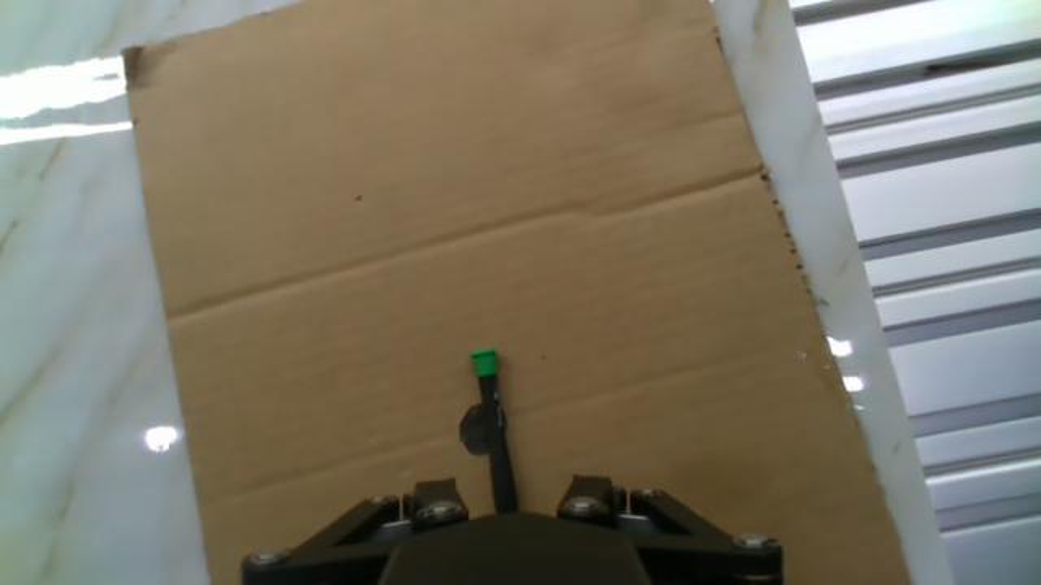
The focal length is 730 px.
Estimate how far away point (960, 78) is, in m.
0.348
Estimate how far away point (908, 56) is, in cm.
35.2
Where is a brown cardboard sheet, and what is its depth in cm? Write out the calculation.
Pixel: (452, 173)
Opposite edges: (163, 292), (807, 292)
Span in the image = 807 - 163 = 644 px
True span ≈ 29.9 cm
Distance from the camera = focal length × true span / span in the image = 730 × 29.9 / 644 = 33.9 cm
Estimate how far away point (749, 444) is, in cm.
31.6
